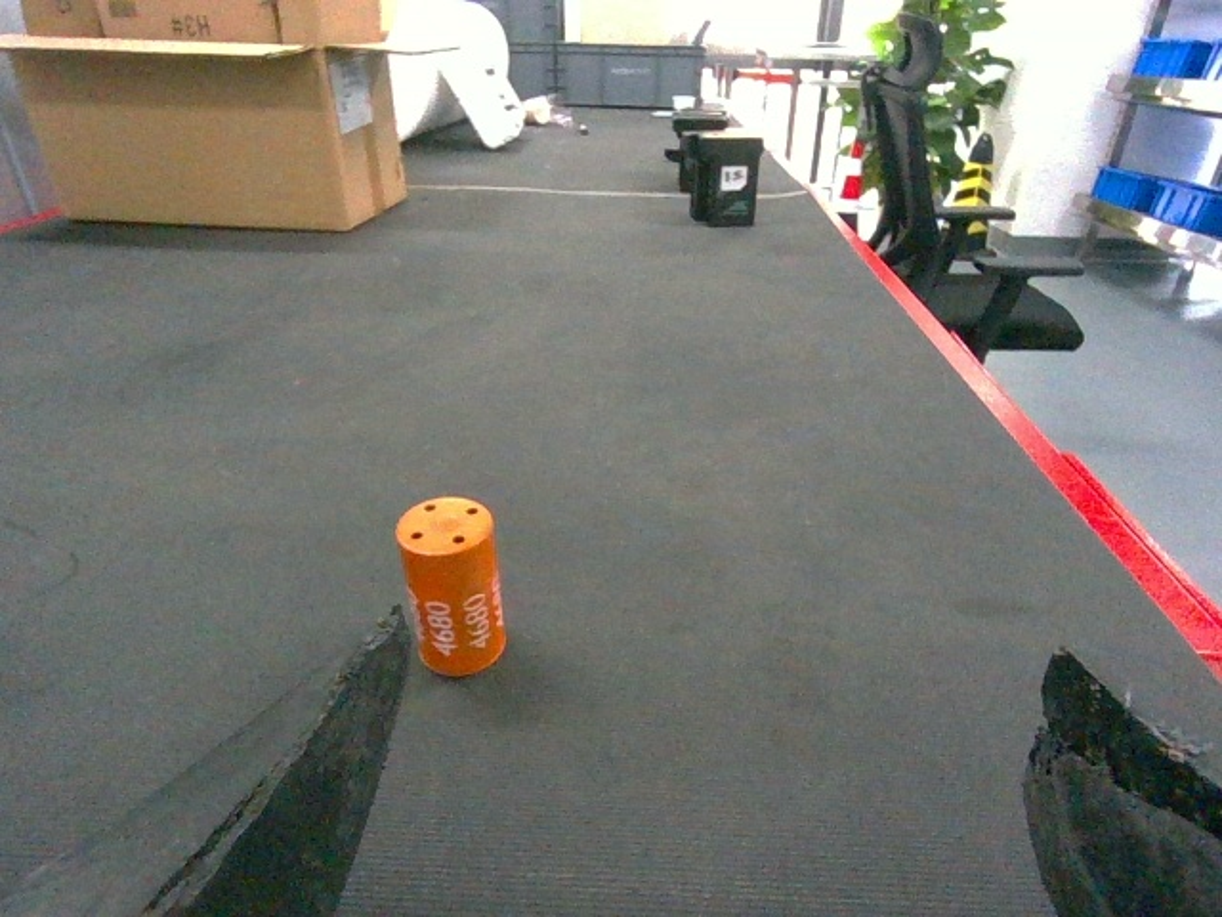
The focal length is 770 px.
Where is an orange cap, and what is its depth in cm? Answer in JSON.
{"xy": [449, 585], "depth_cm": 35.6}
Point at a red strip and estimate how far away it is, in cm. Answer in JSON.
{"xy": [1070, 490], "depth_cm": 56.1}
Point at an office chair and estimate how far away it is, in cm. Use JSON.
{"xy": [905, 165], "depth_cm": 183.9}
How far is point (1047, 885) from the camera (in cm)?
9.2
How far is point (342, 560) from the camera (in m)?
0.47
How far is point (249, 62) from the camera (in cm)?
103.7
